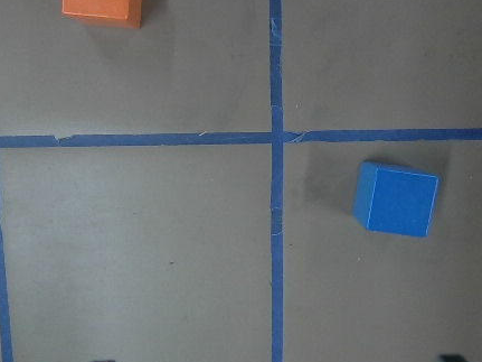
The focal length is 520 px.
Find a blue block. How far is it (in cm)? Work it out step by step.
Position in the image: (394, 195)
Endpoints: (357, 193), (433, 206)
Span in pixels = sqrt((433 - 357)^2 + (206 - 193)^2) = 77 px
Real span ≈ 6.2 cm
Depth = focal length * real span / span in pixels = 520 * 6.2 / 77 = 41.9 cm
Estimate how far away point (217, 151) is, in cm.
44.3
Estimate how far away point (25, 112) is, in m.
0.441
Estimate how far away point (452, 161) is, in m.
0.442
